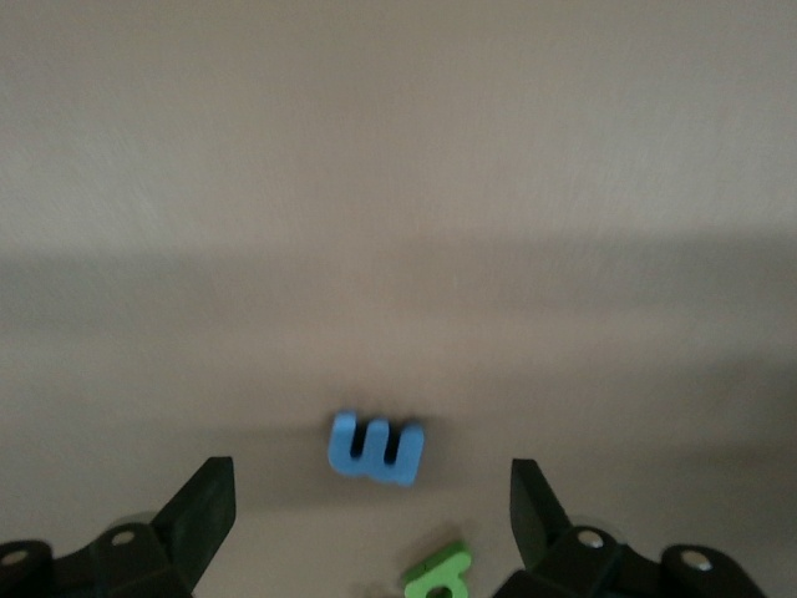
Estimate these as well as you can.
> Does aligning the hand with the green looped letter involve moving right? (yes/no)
Yes
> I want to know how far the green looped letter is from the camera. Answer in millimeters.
199
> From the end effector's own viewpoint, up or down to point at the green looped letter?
down
